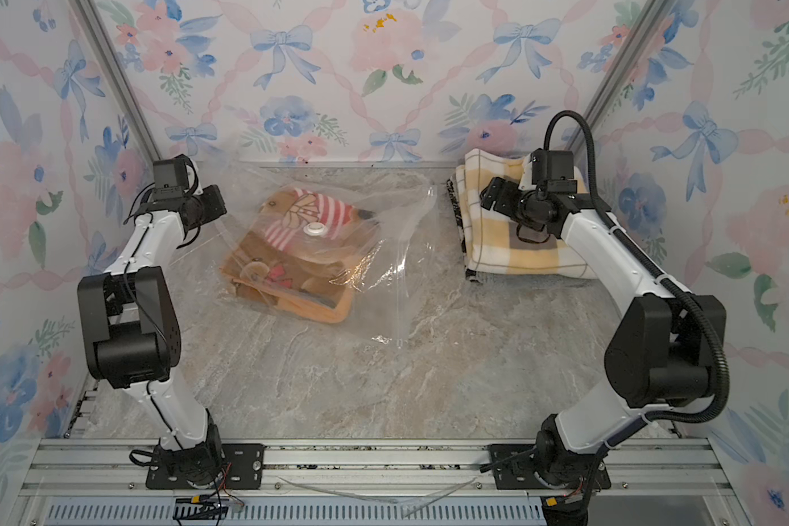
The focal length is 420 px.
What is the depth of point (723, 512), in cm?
72.4
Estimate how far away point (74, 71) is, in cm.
89.0
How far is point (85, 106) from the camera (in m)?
0.926
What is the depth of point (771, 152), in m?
0.669
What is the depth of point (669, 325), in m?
0.460
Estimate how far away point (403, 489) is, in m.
0.744
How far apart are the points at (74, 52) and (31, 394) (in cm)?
67.5
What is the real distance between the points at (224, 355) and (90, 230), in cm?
40.6
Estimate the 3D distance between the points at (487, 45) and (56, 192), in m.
0.977
